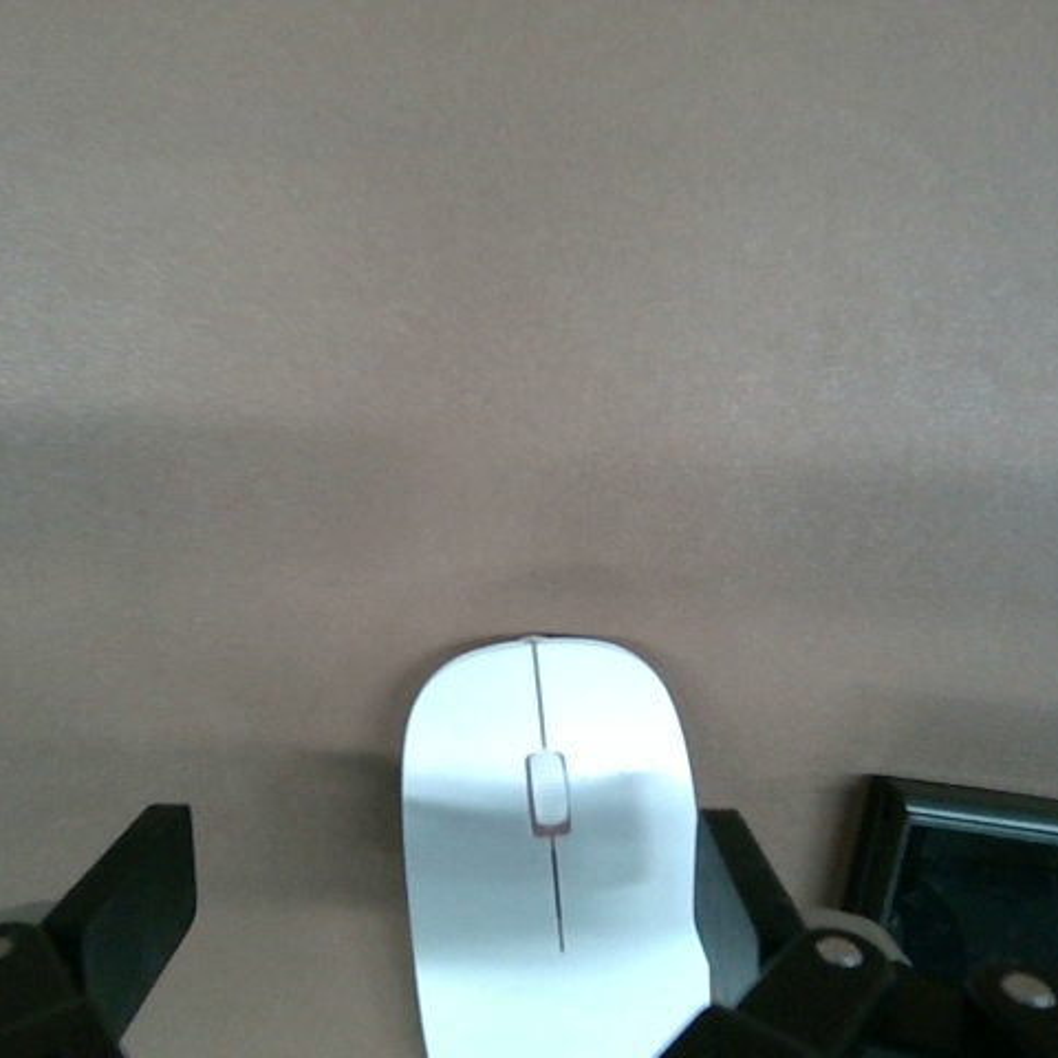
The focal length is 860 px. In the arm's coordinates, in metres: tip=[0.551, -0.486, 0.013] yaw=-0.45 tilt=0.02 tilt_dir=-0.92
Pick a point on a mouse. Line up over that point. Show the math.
Mouse: pixel (547, 772)
Spot straight below the gripper: (444, 861)
Error right in the picture ≈ 0.020 m
Error up in the picture ≈ 0.019 m
Picture right, in the arm's axes = (cos(yaw), sin(yaw)) = (cos(-0.45), sin(-0.45)) = (0.900, -0.435)
Picture up, in the arm's axes = (-sin(yaw), cos(yaw)) = (0.435, 0.900)
Move = error right × picture right + error up × picture up = 0.020 × (0.900, -0.435) + 0.019 × (0.435, 0.900) = (0.026, 0.008) m
Target = tip + move = (0.551, -0.486) + (0.026, 0.008) = (0.577, -0.478) m
Distance to move = √(0.026² + 0.008²) = 0.027 m
Lined up already (within 0.02 m)? 0.027 ≥ 0.02, so no
